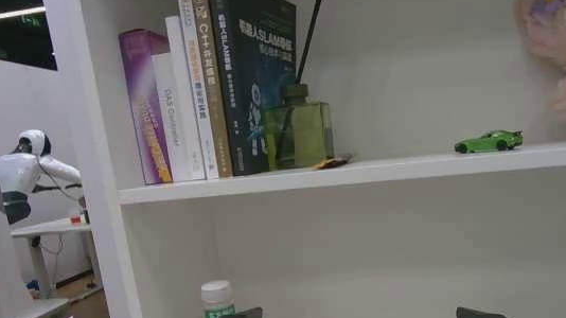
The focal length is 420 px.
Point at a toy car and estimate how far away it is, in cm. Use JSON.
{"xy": [489, 141], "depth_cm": 50.5}
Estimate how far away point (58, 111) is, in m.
4.123
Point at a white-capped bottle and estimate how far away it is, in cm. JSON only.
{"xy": [217, 305], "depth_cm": 55.5}
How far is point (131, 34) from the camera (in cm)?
54.1
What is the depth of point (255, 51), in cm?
57.3
